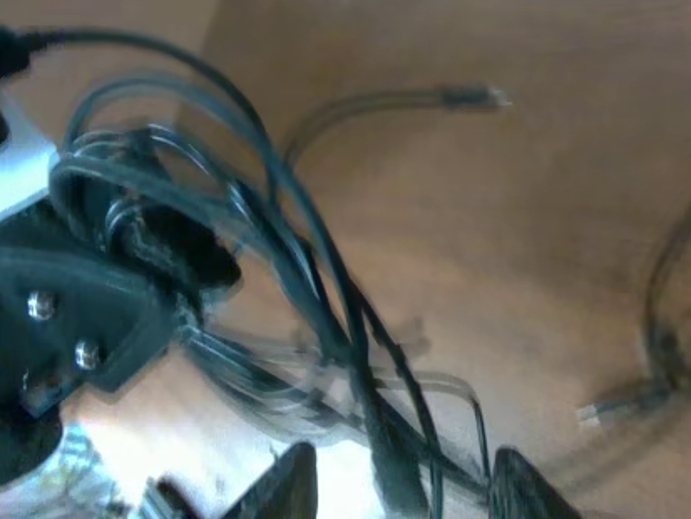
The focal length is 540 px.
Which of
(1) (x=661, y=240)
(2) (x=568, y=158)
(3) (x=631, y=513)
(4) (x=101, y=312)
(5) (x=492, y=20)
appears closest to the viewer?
(4) (x=101, y=312)

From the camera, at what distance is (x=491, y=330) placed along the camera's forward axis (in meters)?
0.359

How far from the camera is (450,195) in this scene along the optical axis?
42.2 centimetres

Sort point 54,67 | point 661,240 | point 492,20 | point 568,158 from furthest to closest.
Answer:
point 54,67 > point 492,20 > point 568,158 > point 661,240

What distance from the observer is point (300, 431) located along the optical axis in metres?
0.478

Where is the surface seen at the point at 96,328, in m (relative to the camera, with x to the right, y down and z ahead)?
(-0.078, 0.022, 0.181)

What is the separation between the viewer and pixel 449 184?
0.426 meters

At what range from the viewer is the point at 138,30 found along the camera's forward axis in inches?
33.94

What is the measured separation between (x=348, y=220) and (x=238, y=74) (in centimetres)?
38.6

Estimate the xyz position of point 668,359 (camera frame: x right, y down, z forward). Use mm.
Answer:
(172, 53, 270)

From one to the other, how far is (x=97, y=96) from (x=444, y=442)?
74.1 centimetres

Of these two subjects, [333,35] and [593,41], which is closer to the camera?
[593,41]

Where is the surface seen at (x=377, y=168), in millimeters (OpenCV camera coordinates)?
(31, -83, 499)

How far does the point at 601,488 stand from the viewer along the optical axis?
0.278 metres

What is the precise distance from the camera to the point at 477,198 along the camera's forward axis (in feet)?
1.311

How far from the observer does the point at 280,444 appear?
49.4 centimetres

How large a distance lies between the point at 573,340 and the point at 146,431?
0.561 m

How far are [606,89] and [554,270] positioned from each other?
0.125m

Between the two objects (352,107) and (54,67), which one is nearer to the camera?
(352,107)

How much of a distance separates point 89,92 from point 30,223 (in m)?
0.749

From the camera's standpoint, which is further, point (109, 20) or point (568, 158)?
point (109, 20)

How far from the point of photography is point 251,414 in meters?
0.538

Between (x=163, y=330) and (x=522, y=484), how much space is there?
11.6cm
